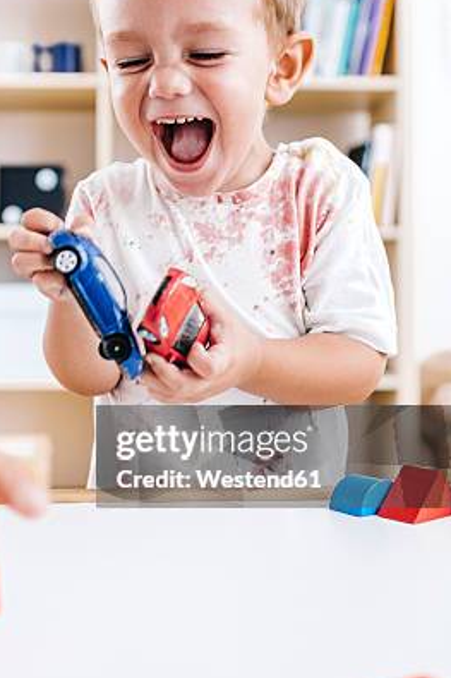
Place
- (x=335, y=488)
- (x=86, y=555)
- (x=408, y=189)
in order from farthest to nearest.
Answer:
(x=408, y=189) > (x=335, y=488) > (x=86, y=555)

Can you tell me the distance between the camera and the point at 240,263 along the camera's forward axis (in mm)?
898

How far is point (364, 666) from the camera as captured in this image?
0.37m

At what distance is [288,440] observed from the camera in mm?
777

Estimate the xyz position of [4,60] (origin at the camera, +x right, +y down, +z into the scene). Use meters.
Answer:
(-0.49, -0.62, 2.37)

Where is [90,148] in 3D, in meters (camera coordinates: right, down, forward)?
(-0.33, -0.46, 2.59)

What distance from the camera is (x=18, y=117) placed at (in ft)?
8.55

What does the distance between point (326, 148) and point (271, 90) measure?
10cm

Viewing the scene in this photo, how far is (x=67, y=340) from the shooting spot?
782mm

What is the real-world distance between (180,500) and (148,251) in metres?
0.33

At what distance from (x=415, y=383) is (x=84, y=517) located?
183 cm

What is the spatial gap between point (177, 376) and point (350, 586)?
0.51 ft

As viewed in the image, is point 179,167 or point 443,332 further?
point 443,332

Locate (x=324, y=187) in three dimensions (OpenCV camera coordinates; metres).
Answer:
(0.08, -0.13, 0.90)

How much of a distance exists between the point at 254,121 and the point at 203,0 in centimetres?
11

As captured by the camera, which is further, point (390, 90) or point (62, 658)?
point (390, 90)

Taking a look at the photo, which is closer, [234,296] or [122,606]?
[122,606]

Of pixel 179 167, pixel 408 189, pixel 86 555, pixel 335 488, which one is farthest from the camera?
pixel 408 189

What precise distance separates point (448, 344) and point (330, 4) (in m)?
0.87

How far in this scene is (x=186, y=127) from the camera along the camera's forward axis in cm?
84

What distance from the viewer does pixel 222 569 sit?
0.50 meters

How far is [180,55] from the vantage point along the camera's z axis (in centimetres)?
75

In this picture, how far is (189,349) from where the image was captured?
1.90ft
